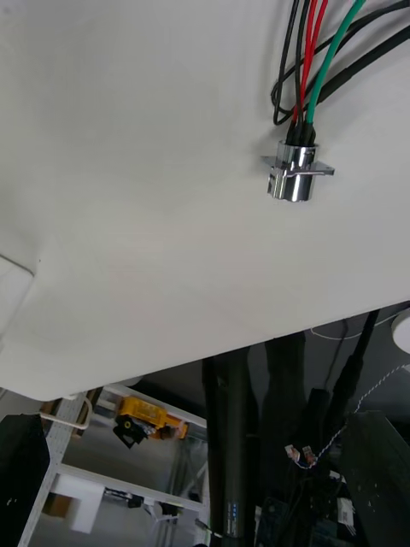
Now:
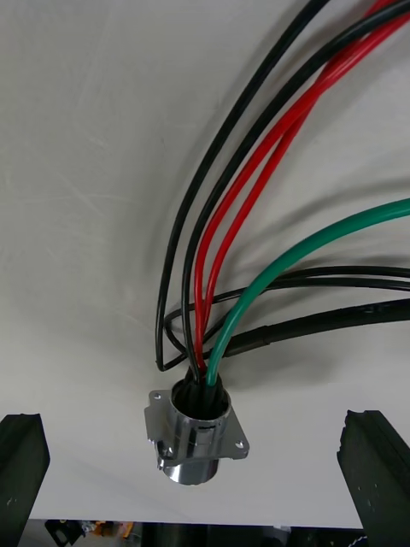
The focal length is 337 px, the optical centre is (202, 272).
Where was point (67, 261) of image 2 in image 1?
[211, 60]
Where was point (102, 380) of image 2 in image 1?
[218, 178]
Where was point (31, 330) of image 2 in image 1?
[171, 138]
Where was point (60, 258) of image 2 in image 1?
[205, 59]
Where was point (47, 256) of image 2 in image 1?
[196, 60]
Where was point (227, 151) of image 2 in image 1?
out of view
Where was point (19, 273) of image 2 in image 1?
[173, 81]
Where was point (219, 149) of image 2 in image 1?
out of view
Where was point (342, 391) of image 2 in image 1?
[394, 141]
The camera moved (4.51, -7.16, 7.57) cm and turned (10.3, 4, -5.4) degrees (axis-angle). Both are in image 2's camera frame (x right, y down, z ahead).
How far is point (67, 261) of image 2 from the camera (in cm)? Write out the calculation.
Same point in image 1: (211, 60)
Lens distortion: small
Without the rotation = (211, 60) rotated by (-10.3, -4, 5.4) degrees = (203, 137)
Parallax in x = 203 - 67 = 136 px
Pixels from centre = 203 - 202 = 1 px
Depth = (focal length · move right - pixels from centre · move ahead) / parallax = (337 · 4.51 - 1 · 7.57) / 136 = (1519.87 - 7.57) / 136 = 1512.3 / 136 = 11.1 cm
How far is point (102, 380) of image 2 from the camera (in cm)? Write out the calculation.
Same point in image 1: (218, 178)
Lens distortion: small
Without the rotation = (218, 178) rotated by (-10.3, -4, 5.4) degrees = (200, 242)
Parallax in y = 242 - 380 = -138 px
Pixels from centre = 242 - 272 = -30 px
Depth = (focal length · move down - pixels from centre · move ahead) / parallax = (337 · (-7.16) - (-30) · 7.57) / (-138) = (-2412.92 - (-227.1)) / (-138) = -2185.82 / (-138) = 15.8 cm
